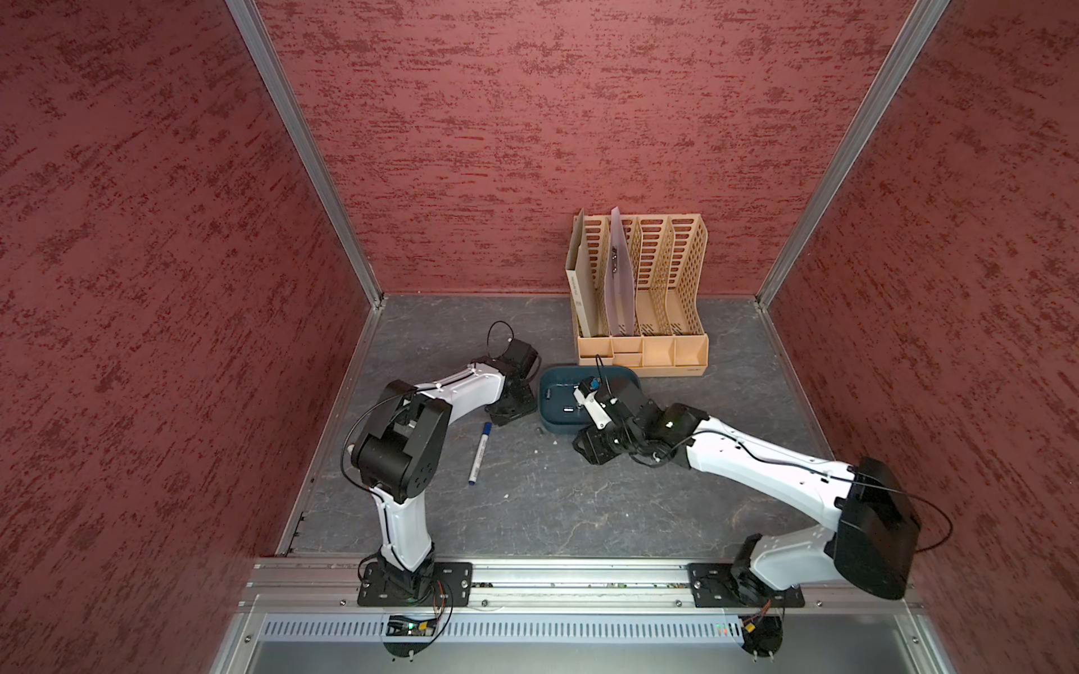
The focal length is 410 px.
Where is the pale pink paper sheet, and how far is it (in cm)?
(619, 303), 121.2 cm
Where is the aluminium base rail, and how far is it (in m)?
(501, 589), 0.760 m
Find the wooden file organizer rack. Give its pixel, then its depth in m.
(670, 339), 1.032 m
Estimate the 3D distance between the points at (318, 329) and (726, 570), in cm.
102.7
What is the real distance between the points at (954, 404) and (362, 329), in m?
1.347
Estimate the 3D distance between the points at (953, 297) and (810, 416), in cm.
44.5
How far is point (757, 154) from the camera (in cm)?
92.6
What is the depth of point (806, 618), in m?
0.732
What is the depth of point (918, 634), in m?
0.714
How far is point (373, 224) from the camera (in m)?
1.077
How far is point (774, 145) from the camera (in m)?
0.911
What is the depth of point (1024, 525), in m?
0.581
